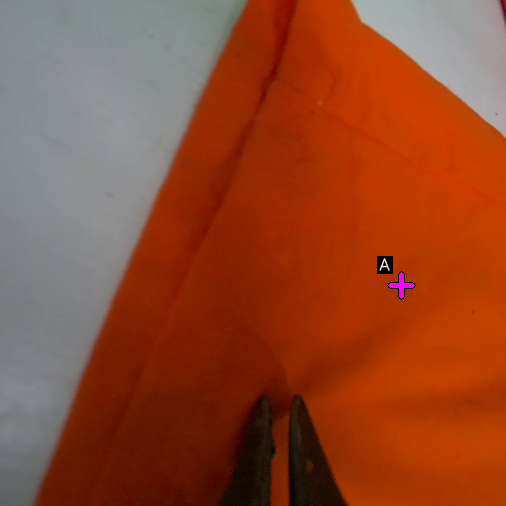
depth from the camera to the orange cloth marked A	11.3 cm.
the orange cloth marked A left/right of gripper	Right.
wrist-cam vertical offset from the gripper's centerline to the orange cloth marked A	2.4 cm up.
